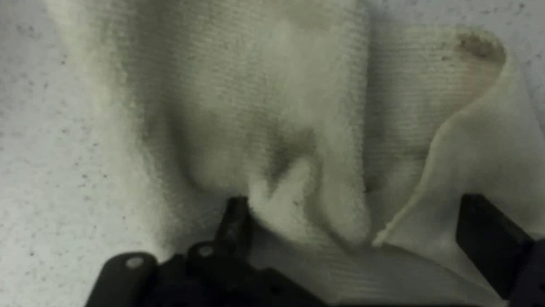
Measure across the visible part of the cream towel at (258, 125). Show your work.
Actual size ~ 15.3 cm
Edges: (98, 117), (544, 141)
Size in the image = sqrt((544 - 98)**2 + (141 - 117)**2) = 447 px
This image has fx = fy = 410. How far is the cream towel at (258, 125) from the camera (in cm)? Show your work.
Depth = focal length * actual size / size in the image = 410 * 15.3 / 447 = 14.0 cm
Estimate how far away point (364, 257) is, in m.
0.153
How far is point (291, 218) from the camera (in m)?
0.139
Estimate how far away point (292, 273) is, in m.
0.150
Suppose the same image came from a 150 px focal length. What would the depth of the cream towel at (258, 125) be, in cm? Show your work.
Depth = focal length * actual size / size in the image = 150 * 15.3 / 447 = 5.1 cm
